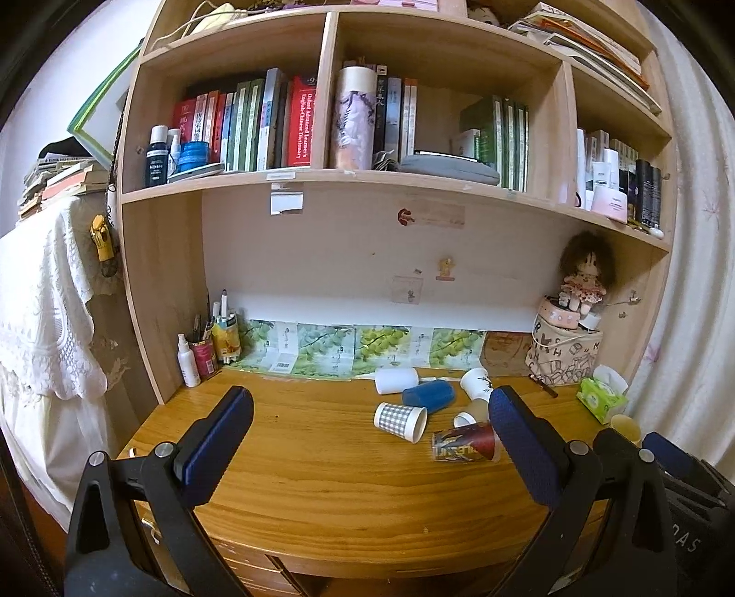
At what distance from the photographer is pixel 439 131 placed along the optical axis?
54.5 centimetres

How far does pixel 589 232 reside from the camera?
1.985 feet

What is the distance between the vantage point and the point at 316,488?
0.369 m

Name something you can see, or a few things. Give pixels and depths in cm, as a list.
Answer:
- gingham-checked paper cup (399, 420): 46.5 cm
- plain white cup (396, 380): 60.9 cm
- blue cup (429, 394): 53.9 cm
- bookshelf (321, 179): 33.4 cm
- wooden worktop (321, 481): 38.3 cm

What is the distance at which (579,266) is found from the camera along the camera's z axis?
0.590 metres

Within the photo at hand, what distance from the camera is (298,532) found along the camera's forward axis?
11.38 inches

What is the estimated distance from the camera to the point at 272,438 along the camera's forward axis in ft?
1.518

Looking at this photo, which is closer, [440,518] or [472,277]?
[440,518]

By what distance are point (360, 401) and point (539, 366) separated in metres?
0.498

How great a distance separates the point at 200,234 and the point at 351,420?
59.1 centimetres

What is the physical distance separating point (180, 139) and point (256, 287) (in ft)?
1.388

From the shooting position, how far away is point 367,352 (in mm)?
754

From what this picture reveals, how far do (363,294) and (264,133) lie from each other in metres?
0.438

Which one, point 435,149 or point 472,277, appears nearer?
point 435,149

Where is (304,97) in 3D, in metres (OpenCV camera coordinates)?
(-0.114, -0.371, 0.388)

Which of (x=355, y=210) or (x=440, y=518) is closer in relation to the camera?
(x=440, y=518)

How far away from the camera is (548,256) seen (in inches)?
25.67

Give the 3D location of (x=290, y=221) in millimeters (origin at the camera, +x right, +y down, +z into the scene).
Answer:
(-187, -204, 634)
